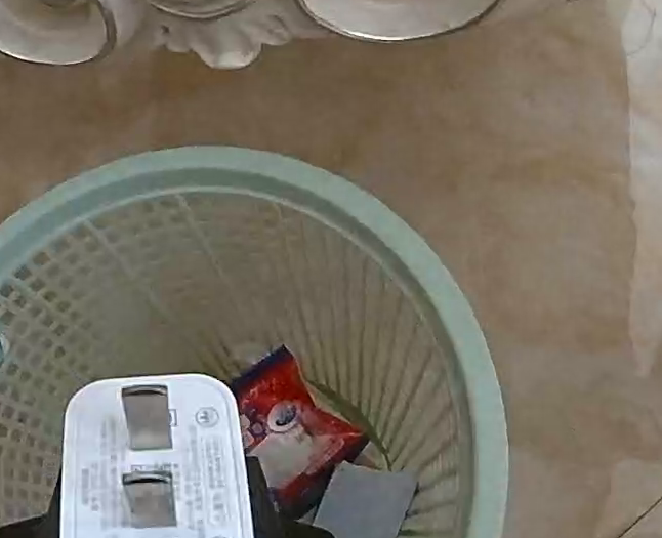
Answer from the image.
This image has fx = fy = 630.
camera range to the white plug-in adapter near x=152, y=493 ... 85 mm
camera range to the spot at x=101, y=92 ... 588 mm
camera range to the red-and-white snack wrapper near x=290, y=426 ... 314 mm
camera range to the spot at x=160, y=7 ... 190 mm
